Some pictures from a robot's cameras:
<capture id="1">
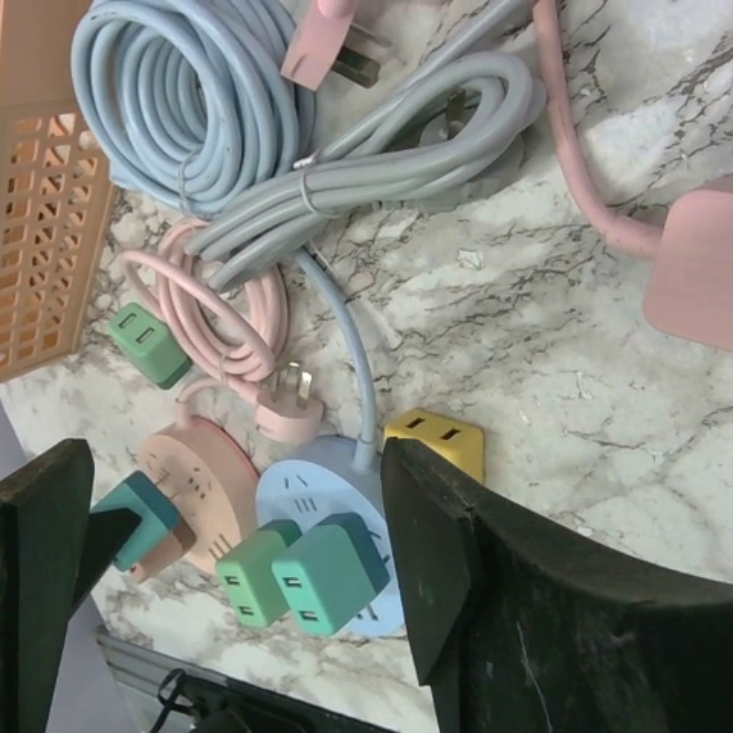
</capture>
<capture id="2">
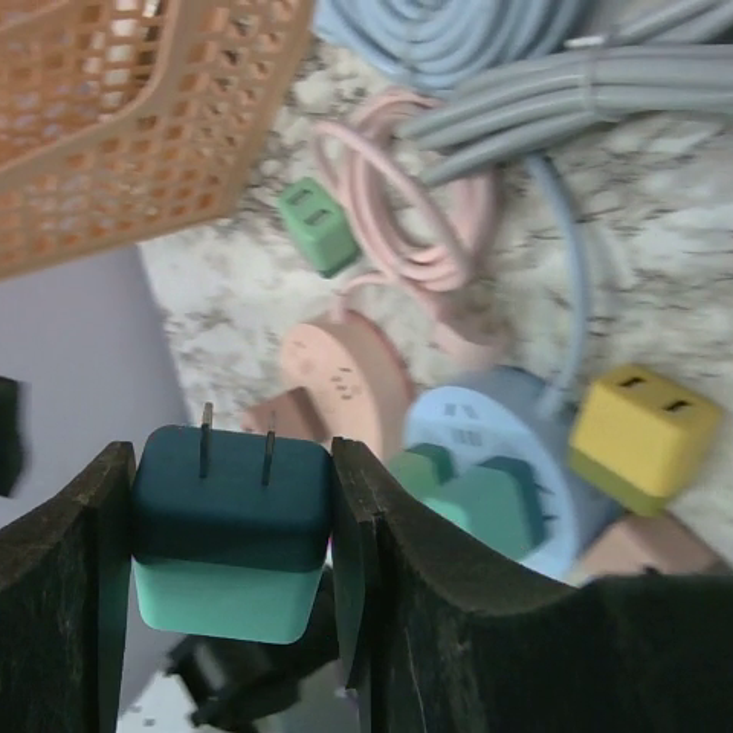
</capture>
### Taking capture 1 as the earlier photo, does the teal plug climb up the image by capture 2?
yes

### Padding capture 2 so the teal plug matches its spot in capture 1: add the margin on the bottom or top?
top

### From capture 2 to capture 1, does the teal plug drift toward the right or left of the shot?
left

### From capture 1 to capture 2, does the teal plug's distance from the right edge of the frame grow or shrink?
shrink

